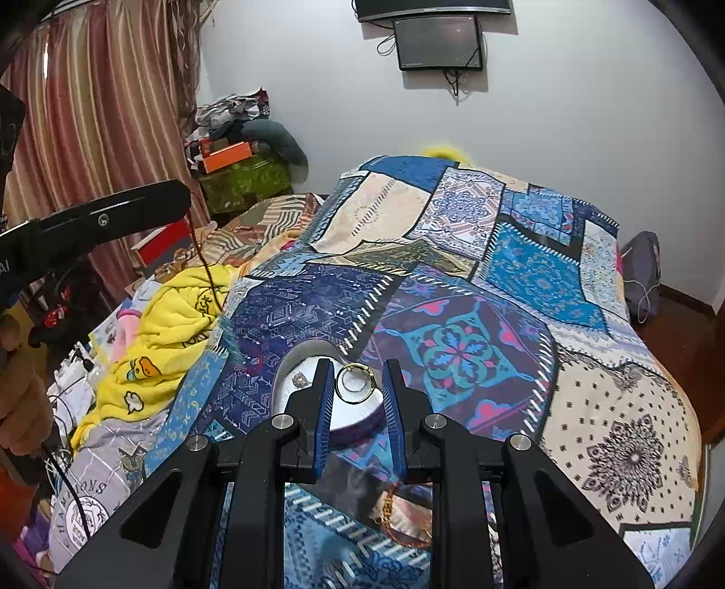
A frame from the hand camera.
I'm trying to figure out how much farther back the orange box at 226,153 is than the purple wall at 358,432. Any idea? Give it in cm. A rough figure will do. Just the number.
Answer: 108
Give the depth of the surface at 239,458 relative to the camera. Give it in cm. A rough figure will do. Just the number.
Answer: 7
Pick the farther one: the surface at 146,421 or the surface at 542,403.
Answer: surface at 146,421
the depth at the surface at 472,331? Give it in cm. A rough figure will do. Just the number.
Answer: 27
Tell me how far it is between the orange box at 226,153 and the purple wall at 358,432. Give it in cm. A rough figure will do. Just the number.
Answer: 159
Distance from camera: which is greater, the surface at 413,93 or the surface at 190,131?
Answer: surface at 190,131
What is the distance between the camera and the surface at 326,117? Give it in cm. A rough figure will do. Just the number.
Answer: 138
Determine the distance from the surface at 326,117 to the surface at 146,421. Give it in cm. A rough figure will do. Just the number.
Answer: 166
